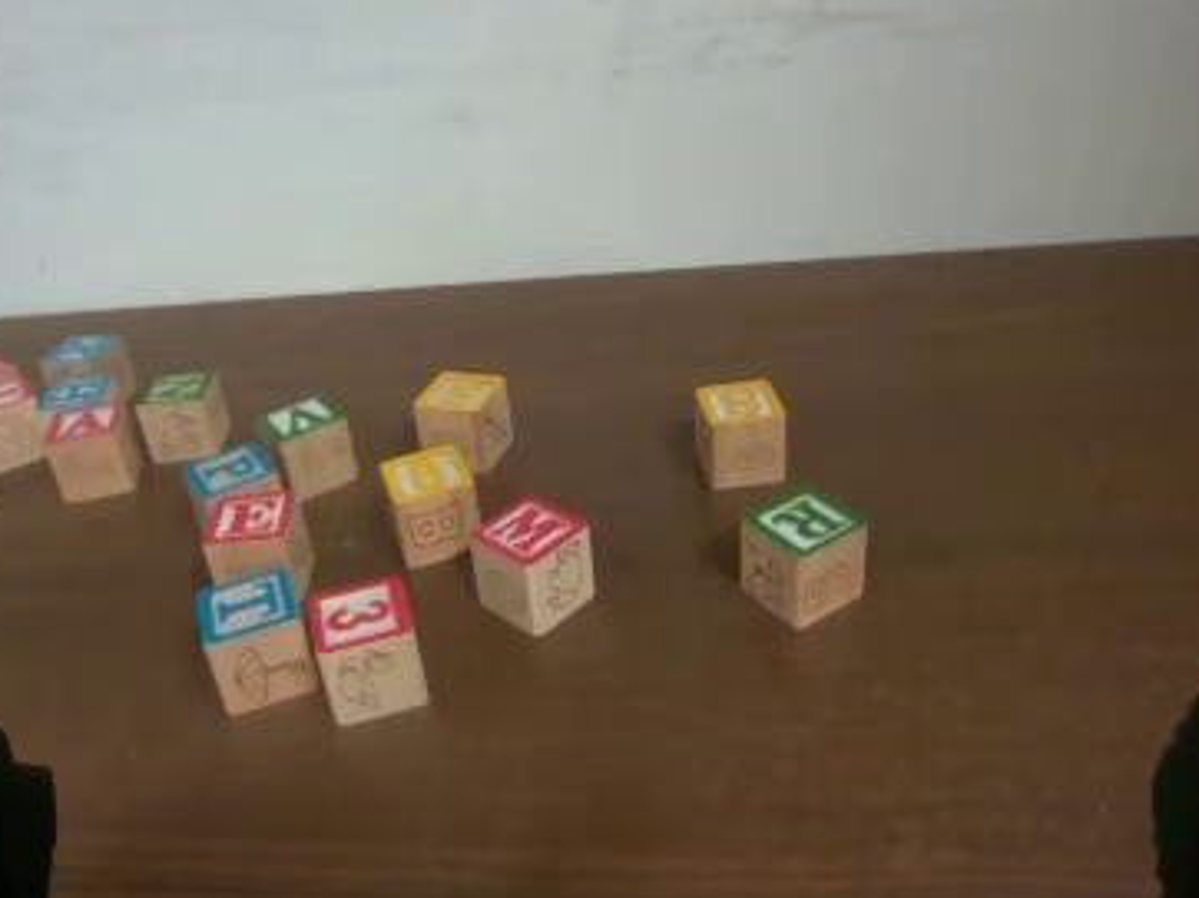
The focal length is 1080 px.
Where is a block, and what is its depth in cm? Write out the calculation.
Position in the image: (365, 637)
Opposite edges: (351, 586), (383, 715)
Size in the image = √((383 − 351)² + (715 − 586)²) = 133 px
True size ≈ 4.1 cm
Distance from the camera = focal length × true size ÷ size in the image = 1080 × 4.1 ÷ 133 = 33.3 cm
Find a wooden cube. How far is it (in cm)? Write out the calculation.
Position in the image: (806, 535)
Opposite edges: (797, 627), (808, 489)
Size in the image = √((808 − 797)² + (627 − 489)²) = 138 px
True size ≈ 4.6 cm
Distance from the camera = focal length × true size ÷ size in the image = 1080 × 4.6 ÷ 138 = 36.0 cm
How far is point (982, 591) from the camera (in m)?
0.36
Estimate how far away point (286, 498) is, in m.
0.39
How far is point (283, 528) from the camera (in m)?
0.38
